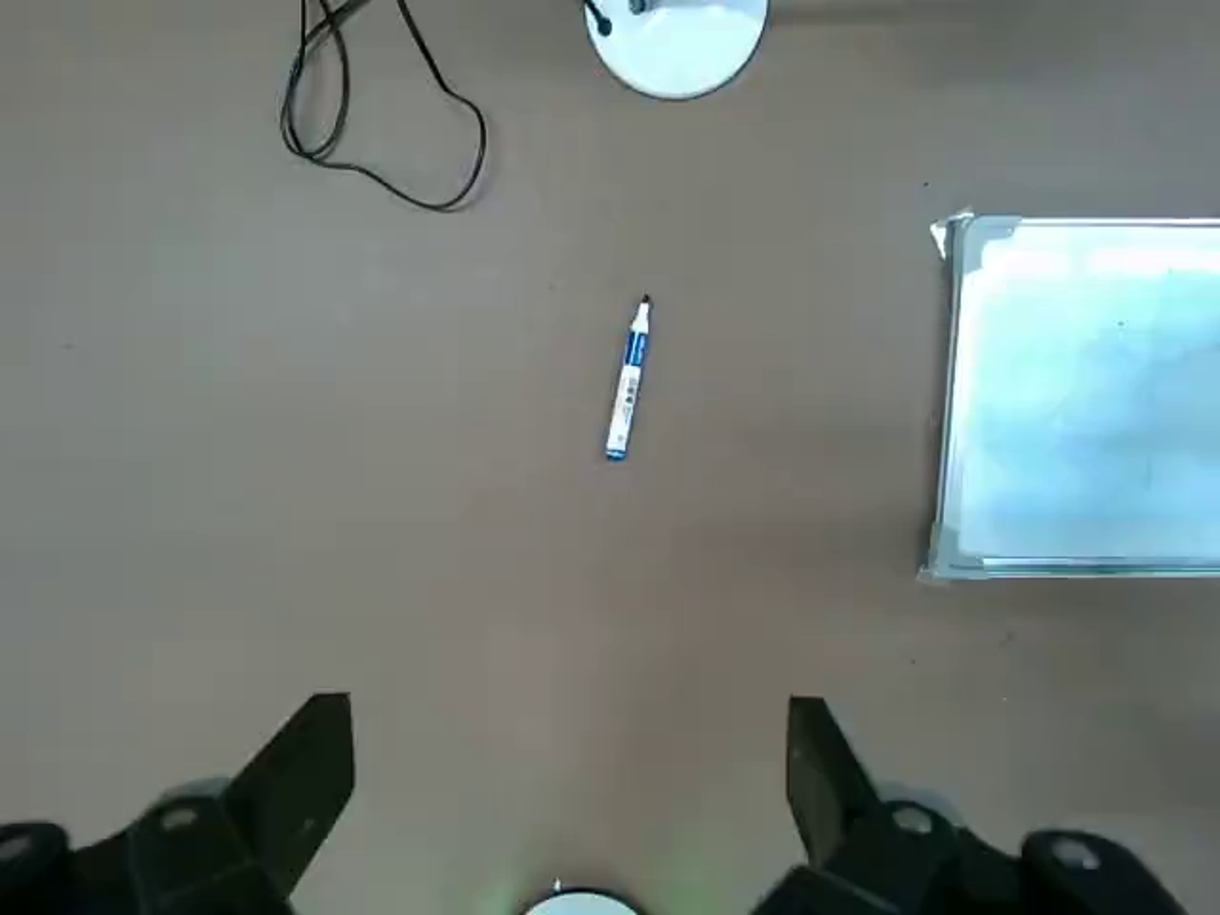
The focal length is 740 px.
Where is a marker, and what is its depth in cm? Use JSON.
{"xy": [637, 338], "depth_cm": 59.9}
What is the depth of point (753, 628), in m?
0.649
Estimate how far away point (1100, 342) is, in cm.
59.3
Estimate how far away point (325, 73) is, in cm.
57.8
